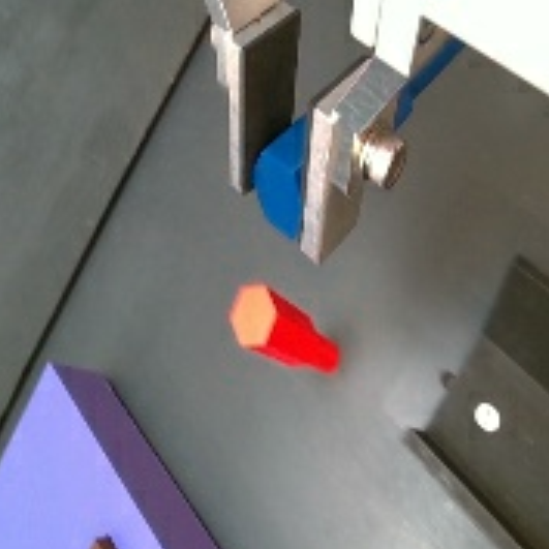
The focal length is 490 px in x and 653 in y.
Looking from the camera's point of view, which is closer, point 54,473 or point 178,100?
point 54,473

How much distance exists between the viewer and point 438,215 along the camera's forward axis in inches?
11.40

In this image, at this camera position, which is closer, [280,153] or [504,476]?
[280,153]

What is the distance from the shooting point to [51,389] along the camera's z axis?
32.2 centimetres

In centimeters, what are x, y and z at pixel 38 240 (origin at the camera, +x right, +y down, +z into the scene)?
(-19.1, -2.1, 38.7)

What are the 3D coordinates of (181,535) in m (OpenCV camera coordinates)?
(-0.056, 0.118, 0.287)

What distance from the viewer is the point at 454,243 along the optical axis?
283 millimetres

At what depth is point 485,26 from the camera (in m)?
0.070

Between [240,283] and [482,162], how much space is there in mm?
162

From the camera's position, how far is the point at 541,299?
0.748 feet

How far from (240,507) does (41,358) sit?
0.213m

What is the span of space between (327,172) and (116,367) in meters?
0.293

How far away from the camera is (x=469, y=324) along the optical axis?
271 mm

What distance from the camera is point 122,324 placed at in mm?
377

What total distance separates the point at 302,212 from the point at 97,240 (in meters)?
0.306

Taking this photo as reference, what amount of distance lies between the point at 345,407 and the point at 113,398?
6.84 inches

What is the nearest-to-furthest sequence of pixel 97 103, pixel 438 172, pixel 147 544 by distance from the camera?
1. pixel 147 544
2. pixel 438 172
3. pixel 97 103

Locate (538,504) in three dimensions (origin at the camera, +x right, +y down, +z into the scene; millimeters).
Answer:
(128, 84, 236)

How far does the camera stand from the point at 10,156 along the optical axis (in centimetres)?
37.1

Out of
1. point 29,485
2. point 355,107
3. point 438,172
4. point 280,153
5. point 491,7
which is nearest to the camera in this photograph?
point 491,7

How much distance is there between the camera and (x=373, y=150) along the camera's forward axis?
0.371 feet

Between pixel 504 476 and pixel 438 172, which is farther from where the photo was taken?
pixel 438 172

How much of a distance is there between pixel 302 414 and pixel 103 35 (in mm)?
261
